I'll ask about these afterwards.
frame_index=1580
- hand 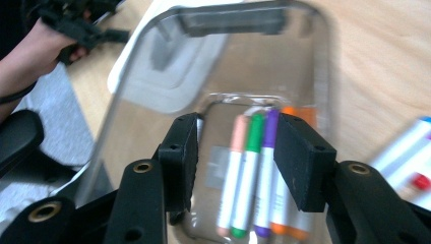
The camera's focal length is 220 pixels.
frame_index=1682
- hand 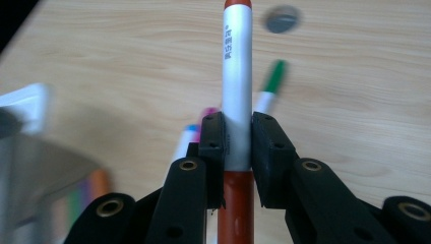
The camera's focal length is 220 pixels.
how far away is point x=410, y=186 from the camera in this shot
Maybe 19.3 cm.
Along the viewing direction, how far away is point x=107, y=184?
27.3 cm or so.
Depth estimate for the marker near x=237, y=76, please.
That's 10.3 cm.
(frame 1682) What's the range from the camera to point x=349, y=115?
That's 22.9 cm.
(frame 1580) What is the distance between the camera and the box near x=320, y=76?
Somewhere near 14.4 cm.
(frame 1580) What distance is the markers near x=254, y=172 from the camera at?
Estimated at 24.0 cm.
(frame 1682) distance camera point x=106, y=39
It's 39.1 cm away.
